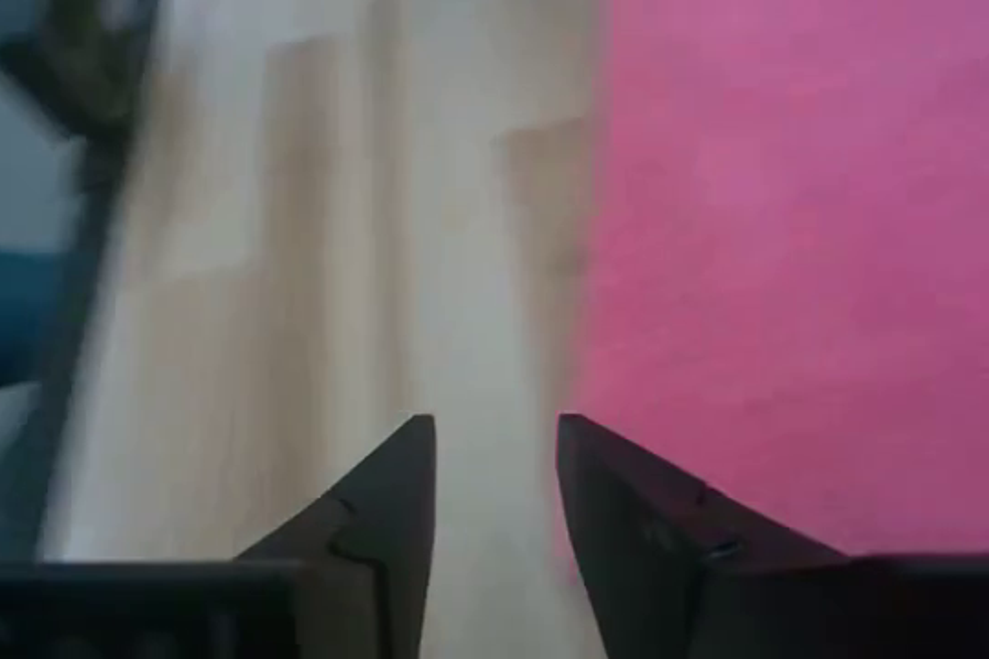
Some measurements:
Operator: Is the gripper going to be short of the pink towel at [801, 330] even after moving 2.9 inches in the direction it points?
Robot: No.
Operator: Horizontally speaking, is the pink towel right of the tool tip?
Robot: Yes.
